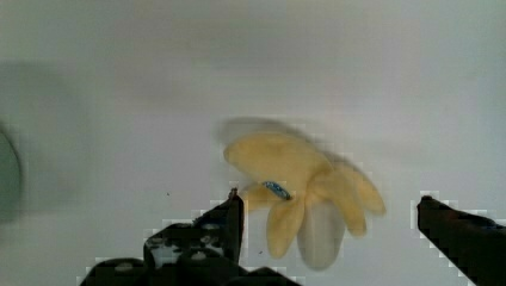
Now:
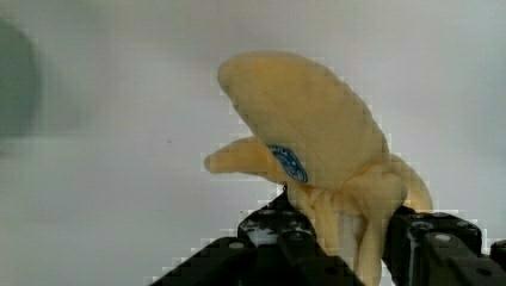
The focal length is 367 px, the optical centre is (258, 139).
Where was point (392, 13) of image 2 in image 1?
out of view
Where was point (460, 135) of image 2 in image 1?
[463, 75]
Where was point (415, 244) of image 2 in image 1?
on the gripper
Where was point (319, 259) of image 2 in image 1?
on the gripper
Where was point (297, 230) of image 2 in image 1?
on the gripper
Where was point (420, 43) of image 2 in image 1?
out of view
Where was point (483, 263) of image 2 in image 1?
on the gripper
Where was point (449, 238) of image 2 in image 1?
on the gripper
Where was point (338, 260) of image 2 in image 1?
on the gripper
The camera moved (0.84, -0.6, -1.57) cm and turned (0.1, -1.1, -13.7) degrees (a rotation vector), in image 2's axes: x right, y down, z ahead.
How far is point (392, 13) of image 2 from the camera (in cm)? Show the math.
Same point in image 1: out of view, so can't triangulate
Depth by eye ≈ 29.4 cm
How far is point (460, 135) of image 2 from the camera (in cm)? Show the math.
Same point in image 1: (463, 75)
Lens distortion: small
With the camera's turn undone = (463, 75) rotated by (-0.1, 1.1, 13.7) degrees = (482, 127)
Shift in x = 482 - 460 = 22 px
Pixels from centre = 482 - 258 = 224 px
Depth = (focal length · move right - pixels from centre · move ahead) / shift = (367 · 0.84 - 224 · (-1.57)) / 22 = (308.28 - (-351.68)) / 22 = 659.96 / 22 = 30.0 cm
